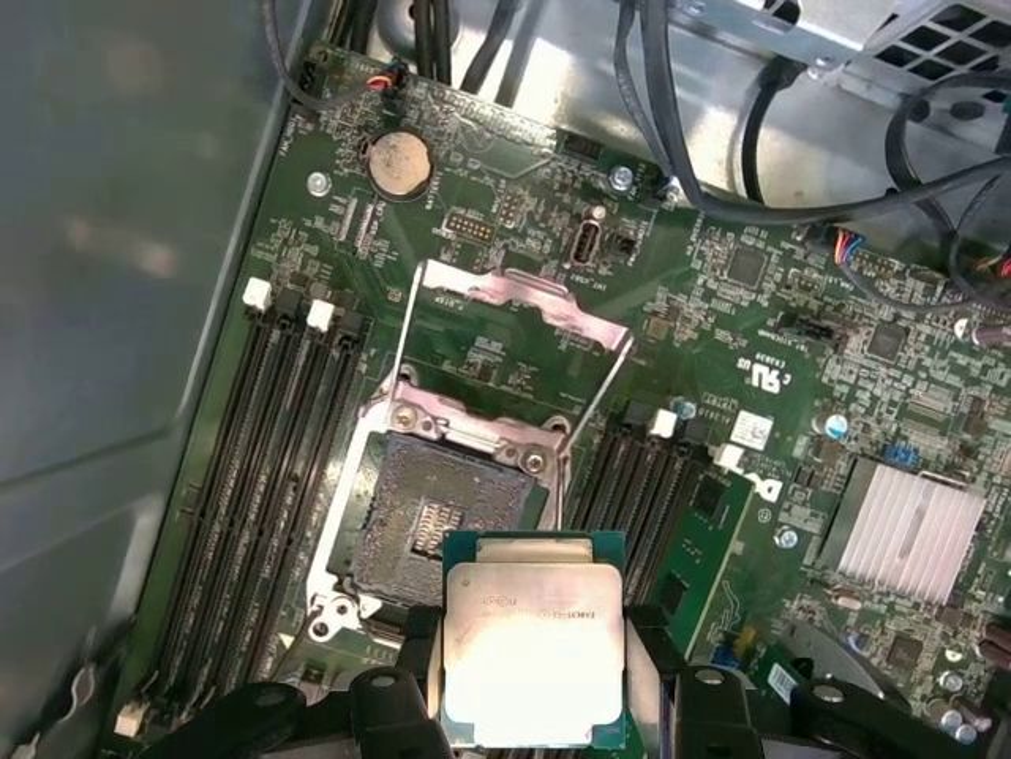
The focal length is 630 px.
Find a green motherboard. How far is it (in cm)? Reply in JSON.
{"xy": [752, 343], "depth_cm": 22.0}
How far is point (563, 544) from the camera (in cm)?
15.6
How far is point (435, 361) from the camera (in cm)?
21.4
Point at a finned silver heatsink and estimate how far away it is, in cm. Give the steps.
Pixel: (904, 528)
Edge pixels: (839, 511), (966, 553)
Size in the image = √((966 − 839)² + (553 − 511)²) = 134 px
True size ≈ 4.7 cm
Distance = focal length × true size / size in the image = 630 × 4.7 / 134 = 22.1 cm
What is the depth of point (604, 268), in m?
0.214
